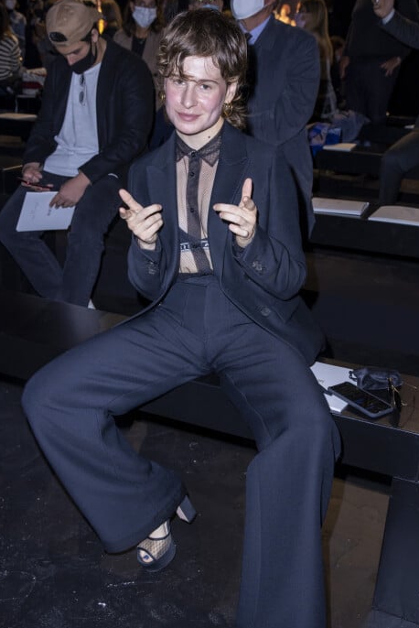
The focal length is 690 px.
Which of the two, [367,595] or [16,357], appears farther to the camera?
[16,357]

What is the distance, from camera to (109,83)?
116 inches

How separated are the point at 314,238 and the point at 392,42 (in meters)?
3.24

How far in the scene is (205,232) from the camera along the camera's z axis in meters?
1.76

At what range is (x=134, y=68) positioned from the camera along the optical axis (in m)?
2.95

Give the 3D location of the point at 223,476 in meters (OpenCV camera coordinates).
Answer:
(0.05, 0.53, 2.23)

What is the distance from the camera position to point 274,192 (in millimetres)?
1699

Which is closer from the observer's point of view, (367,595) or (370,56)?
(367,595)

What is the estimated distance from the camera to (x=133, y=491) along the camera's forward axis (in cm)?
170

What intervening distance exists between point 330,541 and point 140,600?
0.56 m

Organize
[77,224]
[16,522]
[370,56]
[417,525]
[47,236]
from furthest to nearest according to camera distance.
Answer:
1. [370,56]
2. [47,236]
3. [77,224]
4. [16,522]
5. [417,525]

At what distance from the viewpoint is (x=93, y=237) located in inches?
113

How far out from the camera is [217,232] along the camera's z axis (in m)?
1.70

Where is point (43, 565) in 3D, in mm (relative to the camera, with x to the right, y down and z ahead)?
(-442, 669, 1833)

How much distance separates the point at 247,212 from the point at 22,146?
3864mm

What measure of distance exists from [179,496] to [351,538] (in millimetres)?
517

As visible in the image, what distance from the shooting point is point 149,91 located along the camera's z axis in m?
3.00

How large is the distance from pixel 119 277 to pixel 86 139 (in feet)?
2.58

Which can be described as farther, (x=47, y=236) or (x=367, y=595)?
(x=47, y=236)

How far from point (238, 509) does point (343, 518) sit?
31cm

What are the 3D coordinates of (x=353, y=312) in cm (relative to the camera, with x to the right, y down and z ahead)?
(71, -1, 341)

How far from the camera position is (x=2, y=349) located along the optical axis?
2108 mm

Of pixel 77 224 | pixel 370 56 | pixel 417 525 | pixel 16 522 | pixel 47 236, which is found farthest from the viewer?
pixel 370 56
